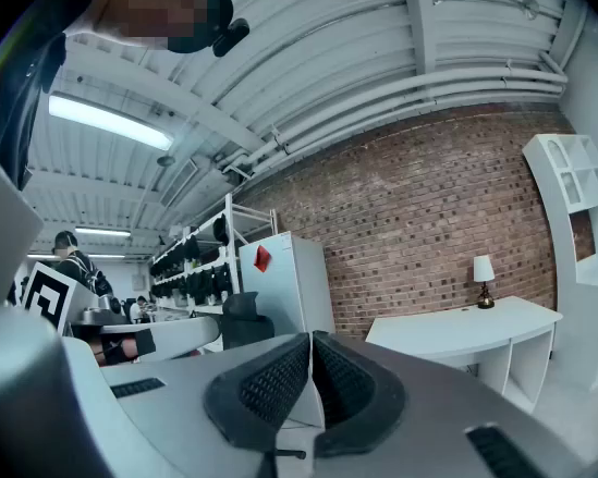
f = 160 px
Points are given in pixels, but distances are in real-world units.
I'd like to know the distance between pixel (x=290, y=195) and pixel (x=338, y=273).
around 1.02 metres
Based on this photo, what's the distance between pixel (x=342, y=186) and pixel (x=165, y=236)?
around 3.46 metres
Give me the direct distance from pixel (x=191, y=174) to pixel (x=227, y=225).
around 1.09 metres
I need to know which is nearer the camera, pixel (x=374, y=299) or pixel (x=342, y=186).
pixel (x=374, y=299)
